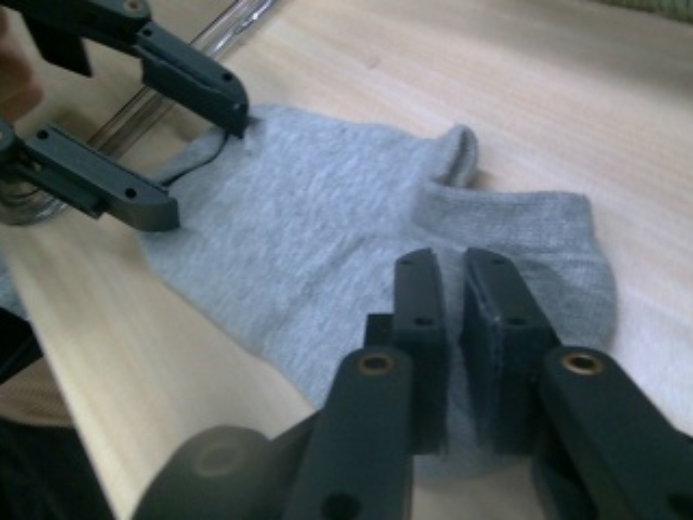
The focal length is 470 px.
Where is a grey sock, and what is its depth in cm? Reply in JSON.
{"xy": [323, 196], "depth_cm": 12.9}
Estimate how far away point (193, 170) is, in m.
0.165
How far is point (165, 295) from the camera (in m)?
0.153
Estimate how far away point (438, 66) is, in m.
0.156
